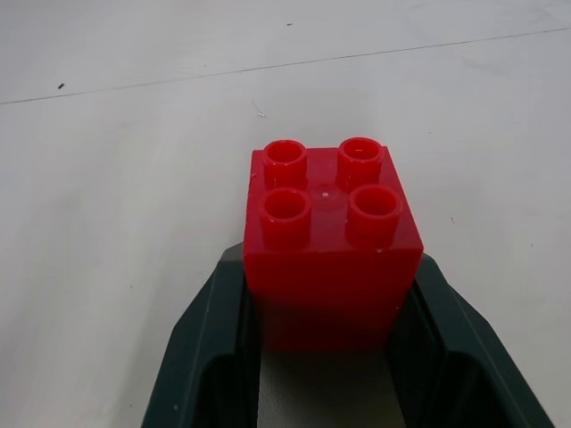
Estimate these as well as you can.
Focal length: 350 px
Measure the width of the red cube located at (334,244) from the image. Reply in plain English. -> It measures about 31 mm.
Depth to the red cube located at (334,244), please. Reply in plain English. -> About 61 mm from the camera.
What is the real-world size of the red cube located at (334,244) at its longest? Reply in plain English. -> I'd guess 47 mm.
